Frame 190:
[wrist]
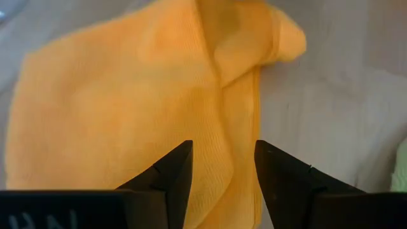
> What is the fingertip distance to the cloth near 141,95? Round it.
9 centimeters
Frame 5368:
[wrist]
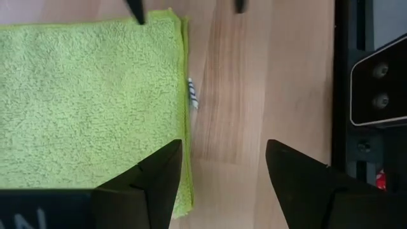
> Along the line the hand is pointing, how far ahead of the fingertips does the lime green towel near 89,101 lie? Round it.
5 centimeters
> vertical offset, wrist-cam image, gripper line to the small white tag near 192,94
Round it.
Up 2 centimeters
